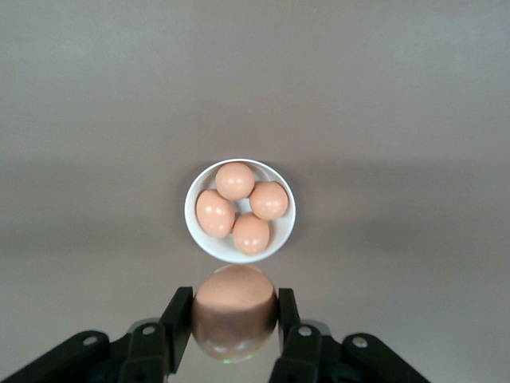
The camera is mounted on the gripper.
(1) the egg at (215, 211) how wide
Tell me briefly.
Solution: Side to side, the width of the egg at (215, 211) is about 4.8 cm.
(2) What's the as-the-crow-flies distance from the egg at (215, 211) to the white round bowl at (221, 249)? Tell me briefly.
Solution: The egg at (215, 211) and the white round bowl at (221, 249) are 4.9 cm apart.
